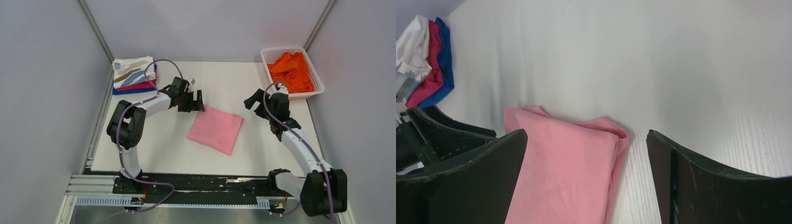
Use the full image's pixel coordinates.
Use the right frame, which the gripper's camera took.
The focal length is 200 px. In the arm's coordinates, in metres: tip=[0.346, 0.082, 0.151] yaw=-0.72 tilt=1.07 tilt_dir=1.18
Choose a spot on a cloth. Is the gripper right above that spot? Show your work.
Cloth: at (564, 173)
Where the gripper would land: (641, 132)
Offset right in the image ≈ -0.129 m
Offset up in the image ≈ -0.065 m
Image right, in the arm's axes = (cos(yaw), sin(yaw)) = (cos(-0.72), sin(-0.72)) = (0.752, -0.659)
Image up, in the arm's axes = (-sin(yaw), cos(yaw)) = (0.659, 0.752)
Move = offset right * image right + offset up * image up = -0.129 * (0.752, -0.659) + (-0.065) * (0.659, 0.752) = (-0.140, 0.036) m
New position = tip + move = (0.346, 0.082) + (-0.140, 0.036) = (0.206, 0.118) m
Distance to move = sqrt((-0.140)^2 + 0.036^2) = 0.145 m
Lined up (within 0.02 m)? 0.145 >= 0.02, so no
